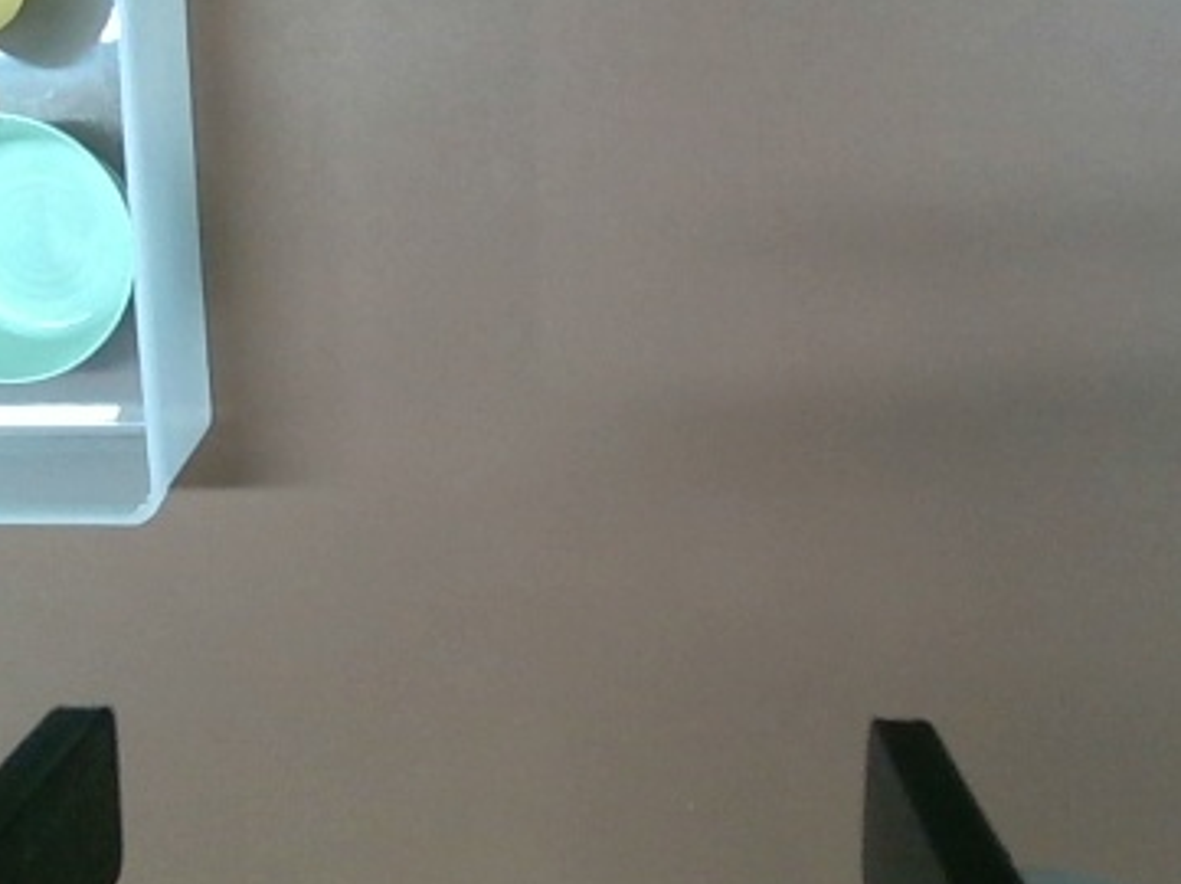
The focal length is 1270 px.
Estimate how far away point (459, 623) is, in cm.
62.5
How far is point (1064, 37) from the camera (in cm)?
57.9
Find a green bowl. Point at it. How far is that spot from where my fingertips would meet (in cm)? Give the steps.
Where the fingertips would meet: at (496, 788), depth ≈ 16.4 cm
Green bowl: at (1, 247), depth ≈ 59.5 cm
Forward = object depth - fingertip depth = 59.5 - 16.4 = 43.1 cm
Right of the fingertips ≈ -26.0 cm
Down from the fingertips ≈ -9.1 cm
Distance = √(forward² + right² + down²) = √(43.1² + (-26.0)² + (-9.1)²) = 51.2 cm
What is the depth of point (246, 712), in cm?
63.3
